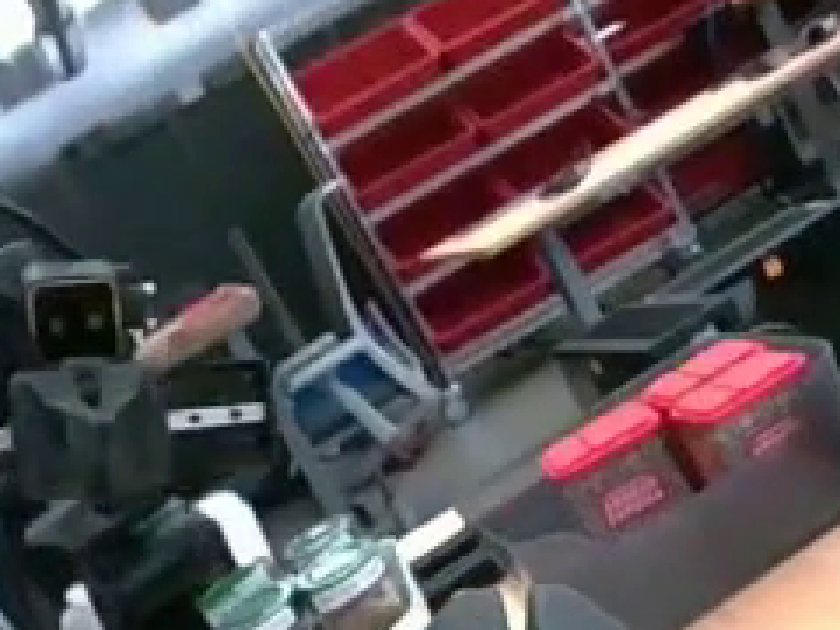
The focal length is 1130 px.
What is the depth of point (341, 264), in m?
4.081
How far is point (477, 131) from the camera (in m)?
4.076
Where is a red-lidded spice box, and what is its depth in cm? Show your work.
Location: (610, 467)
Opposite edges: (569, 496), (664, 444)
Size in the image = √((664 - 569)² + (496 - 444)²) = 108 px
Actual size ≈ 5.8 cm
Distance = focal length · actual size / size in the image = 1130 · 5.8 / 108 = 60.7 cm
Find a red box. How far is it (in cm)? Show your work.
Location: (376, 68)
Opposite edges: (310, 107), (426, 41)
Size in the image = √((426 - 310)² + (107 - 41)²) = 133 px
Actual size ≈ 48.0 cm
Distance = focal length · actual size / size in the image = 1130 · 48.0 / 133 = 407.8 cm
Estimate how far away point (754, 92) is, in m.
3.543
